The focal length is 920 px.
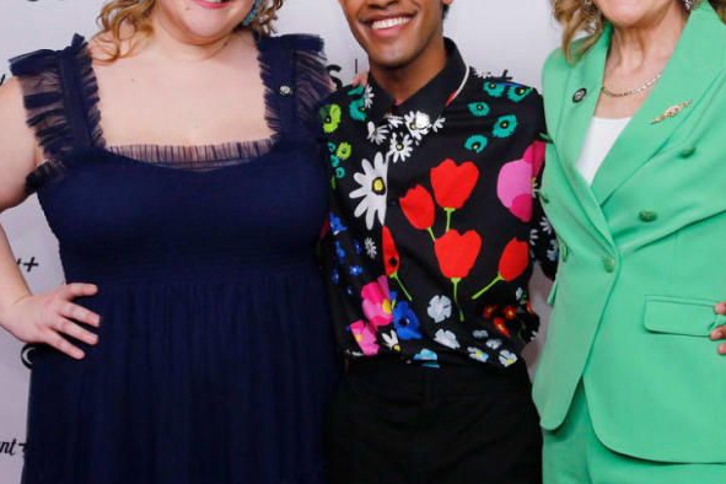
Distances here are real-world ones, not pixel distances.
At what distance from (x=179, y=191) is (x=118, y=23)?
0.38 m

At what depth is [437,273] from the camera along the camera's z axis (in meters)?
1.53

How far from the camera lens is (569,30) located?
151 cm

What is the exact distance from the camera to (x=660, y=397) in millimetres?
1271

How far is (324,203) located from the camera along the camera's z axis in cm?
163

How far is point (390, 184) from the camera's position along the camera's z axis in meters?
1.56

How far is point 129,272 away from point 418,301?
1.61ft

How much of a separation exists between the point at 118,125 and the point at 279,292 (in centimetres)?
39

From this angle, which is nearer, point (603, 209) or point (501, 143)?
point (603, 209)

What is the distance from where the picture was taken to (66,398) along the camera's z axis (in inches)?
63.3

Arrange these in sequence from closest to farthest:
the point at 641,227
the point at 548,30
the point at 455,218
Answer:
the point at 641,227, the point at 455,218, the point at 548,30

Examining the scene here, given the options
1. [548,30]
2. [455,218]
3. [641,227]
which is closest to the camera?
[641,227]

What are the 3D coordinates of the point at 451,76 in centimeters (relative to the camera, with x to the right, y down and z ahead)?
(15, -29, 158)

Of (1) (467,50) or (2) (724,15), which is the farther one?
(1) (467,50)

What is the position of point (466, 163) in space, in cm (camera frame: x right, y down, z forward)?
(17, -13, 153)

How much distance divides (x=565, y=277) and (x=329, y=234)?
0.49 meters

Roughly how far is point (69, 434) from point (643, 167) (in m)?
1.03

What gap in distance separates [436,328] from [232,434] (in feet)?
1.26

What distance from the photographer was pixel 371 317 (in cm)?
159

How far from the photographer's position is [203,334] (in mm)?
1564

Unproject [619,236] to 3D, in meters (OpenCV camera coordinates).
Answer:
(0.37, -0.01, 1.30)

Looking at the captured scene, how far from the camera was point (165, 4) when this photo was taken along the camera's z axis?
5.45ft

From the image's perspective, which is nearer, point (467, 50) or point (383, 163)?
point (383, 163)
